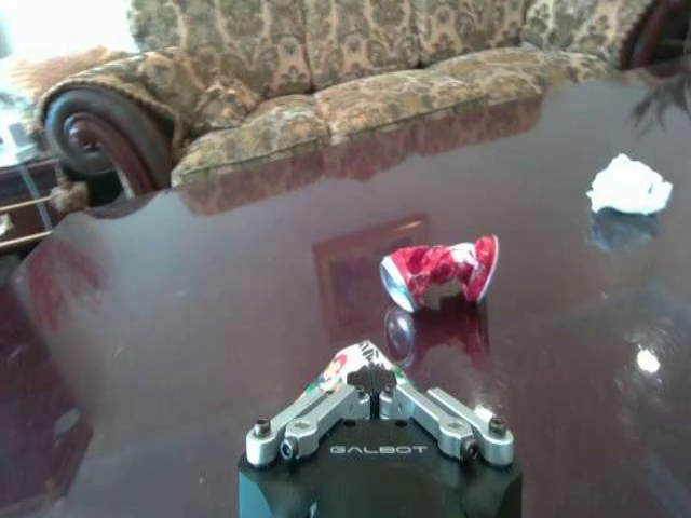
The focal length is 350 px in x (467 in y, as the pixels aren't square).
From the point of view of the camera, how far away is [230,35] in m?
1.516

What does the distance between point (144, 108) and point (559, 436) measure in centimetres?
125.1

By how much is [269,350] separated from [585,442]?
272 millimetres

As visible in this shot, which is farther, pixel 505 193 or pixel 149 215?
pixel 149 215

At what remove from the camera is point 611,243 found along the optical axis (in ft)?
1.293

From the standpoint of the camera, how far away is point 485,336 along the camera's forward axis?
32.4cm

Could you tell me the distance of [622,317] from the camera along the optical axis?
0.316 m

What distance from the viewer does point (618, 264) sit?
0.367 metres

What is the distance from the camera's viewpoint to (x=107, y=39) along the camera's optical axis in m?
1.711

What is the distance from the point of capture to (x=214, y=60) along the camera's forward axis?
1524 mm

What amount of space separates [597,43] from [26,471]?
5.760ft

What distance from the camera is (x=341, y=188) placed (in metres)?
0.618

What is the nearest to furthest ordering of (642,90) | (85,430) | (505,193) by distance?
(85,430)
(505,193)
(642,90)

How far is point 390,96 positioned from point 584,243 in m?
0.947

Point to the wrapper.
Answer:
[354,366]

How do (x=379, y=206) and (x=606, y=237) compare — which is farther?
(x=379, y=206)

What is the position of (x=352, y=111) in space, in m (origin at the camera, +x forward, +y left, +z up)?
(1.222, -0.010, 0.399)

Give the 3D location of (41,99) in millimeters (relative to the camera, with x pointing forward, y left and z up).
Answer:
(1009, 894, 357)
